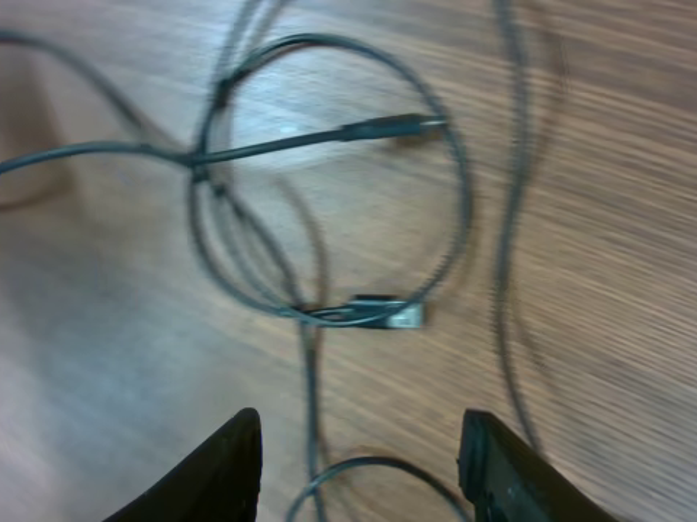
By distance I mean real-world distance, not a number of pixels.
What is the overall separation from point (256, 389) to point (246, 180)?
0.101 meters

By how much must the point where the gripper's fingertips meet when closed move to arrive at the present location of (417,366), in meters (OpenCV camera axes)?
(0.026, 0.011, 0.107)

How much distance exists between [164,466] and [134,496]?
0.032 metres

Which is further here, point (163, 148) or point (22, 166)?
point (22, 166)

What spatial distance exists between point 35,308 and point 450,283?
0.797 ft

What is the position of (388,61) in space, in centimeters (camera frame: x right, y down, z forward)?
(1.7, -8.2, 19.3)

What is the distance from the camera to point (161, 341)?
251 millimetres

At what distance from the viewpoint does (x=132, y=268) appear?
252 millimetres

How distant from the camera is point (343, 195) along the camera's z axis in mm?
206

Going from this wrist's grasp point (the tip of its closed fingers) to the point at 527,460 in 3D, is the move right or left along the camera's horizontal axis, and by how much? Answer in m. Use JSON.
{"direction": "right", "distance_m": 0.023}

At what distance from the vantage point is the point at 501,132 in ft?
0.589

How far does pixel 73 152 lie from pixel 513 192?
0.228m

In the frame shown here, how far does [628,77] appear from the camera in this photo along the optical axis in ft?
0.533

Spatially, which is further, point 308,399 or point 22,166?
point 22,166

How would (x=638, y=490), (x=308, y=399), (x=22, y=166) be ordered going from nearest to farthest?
1. (x=638, y=490)
2. (x=308, y=399)
3. (x=22, y=166)

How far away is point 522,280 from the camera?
18.3 cm

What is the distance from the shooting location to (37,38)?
0.259 meters

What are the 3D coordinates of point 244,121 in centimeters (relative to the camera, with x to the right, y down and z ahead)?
(-4.8, -6.5, 21.9)

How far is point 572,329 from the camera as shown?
17.8 centimetres

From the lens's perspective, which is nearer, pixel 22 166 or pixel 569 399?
pixel 569 399

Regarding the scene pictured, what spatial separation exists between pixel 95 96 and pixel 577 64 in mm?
231

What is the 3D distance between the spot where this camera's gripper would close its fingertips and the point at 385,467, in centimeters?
13.2

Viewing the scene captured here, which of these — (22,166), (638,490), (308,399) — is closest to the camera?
(638,490)

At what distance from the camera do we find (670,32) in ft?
0.514

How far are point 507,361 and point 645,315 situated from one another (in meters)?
0.054

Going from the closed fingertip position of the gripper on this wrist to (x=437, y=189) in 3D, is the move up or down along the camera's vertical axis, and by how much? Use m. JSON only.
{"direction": "up", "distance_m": 0.064}

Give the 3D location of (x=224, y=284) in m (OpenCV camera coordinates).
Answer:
(-0.060, 0.012, 0.233)
